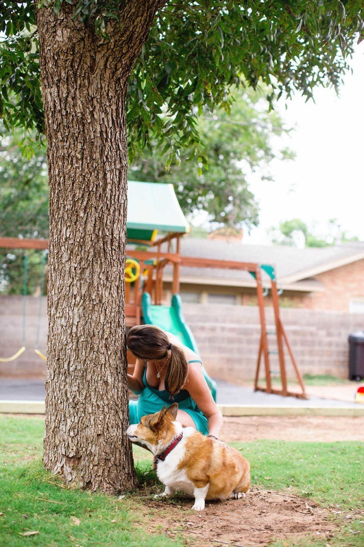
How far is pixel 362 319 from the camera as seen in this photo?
53.7 ft

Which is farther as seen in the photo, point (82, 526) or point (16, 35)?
point (16, 35)

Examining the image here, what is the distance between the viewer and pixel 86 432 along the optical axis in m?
3.71

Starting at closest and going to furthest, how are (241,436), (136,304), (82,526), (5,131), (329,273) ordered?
(82,526) → (241,436) → (136,304) → (5,131) → (329,273)

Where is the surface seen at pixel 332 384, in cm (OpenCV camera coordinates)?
(419, 308, 1477)

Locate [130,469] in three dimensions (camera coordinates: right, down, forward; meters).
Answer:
(-0.38, 1.45, 3.93)

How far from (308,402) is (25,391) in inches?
217

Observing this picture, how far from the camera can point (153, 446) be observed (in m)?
3.67

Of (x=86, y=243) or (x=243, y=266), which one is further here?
(x=243, y=266)

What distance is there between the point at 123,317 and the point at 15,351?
10.5 m

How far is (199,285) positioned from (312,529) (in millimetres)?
16366

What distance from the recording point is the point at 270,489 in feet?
14.2

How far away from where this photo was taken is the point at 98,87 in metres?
3.80

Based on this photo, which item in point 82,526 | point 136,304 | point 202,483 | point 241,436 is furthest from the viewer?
point 136,304

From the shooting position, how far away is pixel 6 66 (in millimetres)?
4570

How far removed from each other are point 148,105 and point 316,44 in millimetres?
1555

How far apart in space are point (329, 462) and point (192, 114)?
12.6ft

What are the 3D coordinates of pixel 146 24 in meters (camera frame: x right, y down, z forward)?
(-0.25, -1.77, 3.77)

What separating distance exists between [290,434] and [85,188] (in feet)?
16.1

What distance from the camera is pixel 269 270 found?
1135 centimetres

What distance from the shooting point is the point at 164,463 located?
3635mm

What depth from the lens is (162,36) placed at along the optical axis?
527 centimetres

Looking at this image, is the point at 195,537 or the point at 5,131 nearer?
the point at 195,537
